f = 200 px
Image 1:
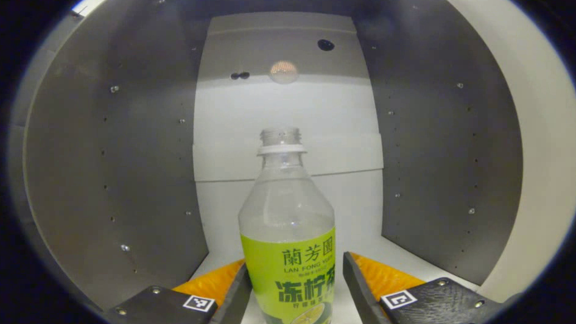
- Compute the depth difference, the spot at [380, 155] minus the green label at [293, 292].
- About 0.261 m
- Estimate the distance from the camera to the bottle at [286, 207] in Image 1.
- About 0.112 m
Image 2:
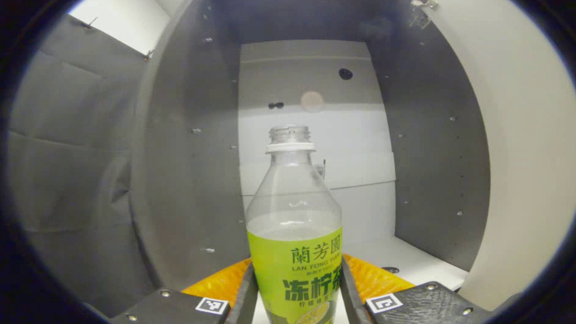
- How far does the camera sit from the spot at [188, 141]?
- About 0.201 m
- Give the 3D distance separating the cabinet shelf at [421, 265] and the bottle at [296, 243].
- About 0.336 m
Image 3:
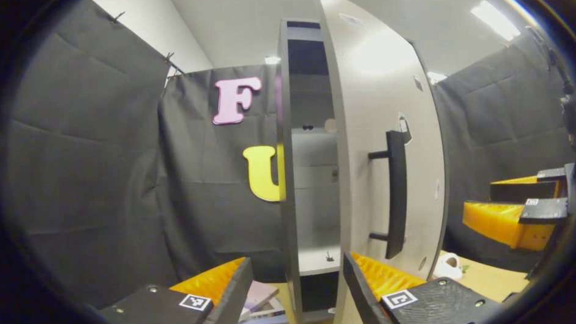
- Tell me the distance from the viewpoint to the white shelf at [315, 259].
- About 0.410 m
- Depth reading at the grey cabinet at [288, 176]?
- About 0.332 m
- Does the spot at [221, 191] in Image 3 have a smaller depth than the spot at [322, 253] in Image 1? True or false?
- False
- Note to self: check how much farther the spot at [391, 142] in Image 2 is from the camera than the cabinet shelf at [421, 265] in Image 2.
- About 0.182 m
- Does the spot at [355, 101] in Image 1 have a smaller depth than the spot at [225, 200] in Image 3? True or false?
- True
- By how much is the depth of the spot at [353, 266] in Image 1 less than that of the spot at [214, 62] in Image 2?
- 0.156 m
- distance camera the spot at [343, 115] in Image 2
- About 0.445 m
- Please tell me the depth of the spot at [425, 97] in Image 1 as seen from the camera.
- About 0.213 m
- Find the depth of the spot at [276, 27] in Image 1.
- About 0.364 m
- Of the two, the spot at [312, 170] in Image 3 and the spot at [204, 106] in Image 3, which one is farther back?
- The spot at [204, 106] in Image 3
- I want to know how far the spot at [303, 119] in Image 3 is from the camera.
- About 0.672 m
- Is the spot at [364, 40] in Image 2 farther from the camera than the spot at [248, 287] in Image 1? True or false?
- True
